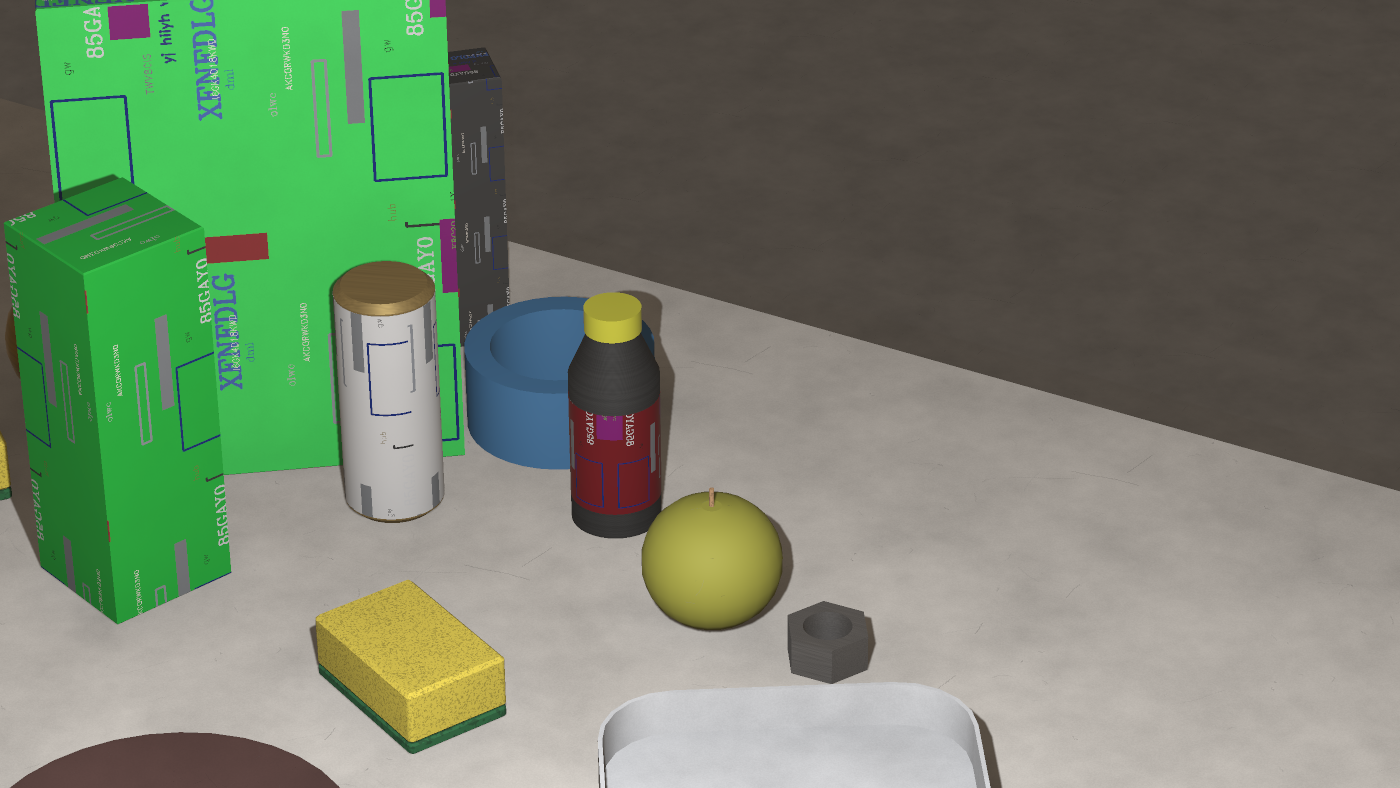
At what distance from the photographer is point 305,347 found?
7.164ft

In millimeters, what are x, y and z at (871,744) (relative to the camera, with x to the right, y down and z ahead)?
(83, 171, 2000)

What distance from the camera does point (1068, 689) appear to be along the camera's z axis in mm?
2043

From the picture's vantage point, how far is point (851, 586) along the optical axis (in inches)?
83.57

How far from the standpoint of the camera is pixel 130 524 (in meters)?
2.075

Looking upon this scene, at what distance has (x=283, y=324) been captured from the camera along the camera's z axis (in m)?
2.174

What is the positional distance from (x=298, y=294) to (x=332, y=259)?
0.027 meters

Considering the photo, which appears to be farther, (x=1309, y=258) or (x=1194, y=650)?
(x=1309, y=258)

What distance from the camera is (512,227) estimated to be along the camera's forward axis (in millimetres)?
4032

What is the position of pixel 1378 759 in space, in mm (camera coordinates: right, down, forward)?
(329, 177, 1992)

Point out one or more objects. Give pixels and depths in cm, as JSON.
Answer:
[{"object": "sponge", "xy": [411, 666], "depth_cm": 200.2}, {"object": "nut", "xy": [827, 642], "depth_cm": 204.4}]

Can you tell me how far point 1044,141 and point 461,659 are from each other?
2.255 metres

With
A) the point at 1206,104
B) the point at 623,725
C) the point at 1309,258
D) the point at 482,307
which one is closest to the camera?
the point at 623,725

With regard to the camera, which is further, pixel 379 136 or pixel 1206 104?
pixel 1206 104

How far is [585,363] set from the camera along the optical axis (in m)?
2.120

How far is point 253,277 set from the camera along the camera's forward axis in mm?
2157

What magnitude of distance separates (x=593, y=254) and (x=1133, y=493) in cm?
183.0

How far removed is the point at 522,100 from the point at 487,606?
2195 millimetres
